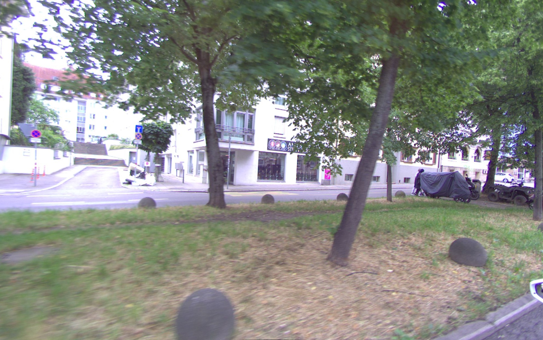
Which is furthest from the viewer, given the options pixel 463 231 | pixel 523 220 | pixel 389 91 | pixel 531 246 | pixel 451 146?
pixel 451 146

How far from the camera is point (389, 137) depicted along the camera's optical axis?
491 inches

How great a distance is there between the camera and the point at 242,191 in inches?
593

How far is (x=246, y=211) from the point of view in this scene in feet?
24.4

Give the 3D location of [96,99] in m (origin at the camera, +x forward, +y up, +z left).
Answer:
(7.36, 1.84, 4.68)

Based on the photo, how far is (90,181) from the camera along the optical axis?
17290 millimetres

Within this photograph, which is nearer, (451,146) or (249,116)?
(451,146)

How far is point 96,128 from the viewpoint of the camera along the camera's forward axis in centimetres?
7530

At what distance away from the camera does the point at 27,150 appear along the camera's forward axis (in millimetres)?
19739

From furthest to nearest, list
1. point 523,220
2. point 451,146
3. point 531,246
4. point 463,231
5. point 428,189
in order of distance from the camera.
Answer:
point 428,189
point 451,146
point 523,220
point 463,231
point 531,246

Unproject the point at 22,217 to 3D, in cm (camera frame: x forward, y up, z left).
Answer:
(533, -83, 480)

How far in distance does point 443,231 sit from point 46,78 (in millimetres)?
8773

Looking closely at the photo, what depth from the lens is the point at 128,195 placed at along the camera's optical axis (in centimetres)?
1209

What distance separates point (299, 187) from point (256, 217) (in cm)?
1328

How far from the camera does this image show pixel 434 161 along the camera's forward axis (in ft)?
103

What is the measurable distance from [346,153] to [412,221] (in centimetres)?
405

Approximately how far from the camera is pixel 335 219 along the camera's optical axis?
246 inches

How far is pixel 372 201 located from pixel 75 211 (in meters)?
9.20

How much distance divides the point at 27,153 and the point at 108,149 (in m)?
29.5

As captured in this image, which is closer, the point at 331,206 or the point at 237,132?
the point at 331,206

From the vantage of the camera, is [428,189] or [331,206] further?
[428,189]

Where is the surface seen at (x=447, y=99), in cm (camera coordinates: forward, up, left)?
(581, 145, -363)

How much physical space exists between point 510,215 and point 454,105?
16.0ft
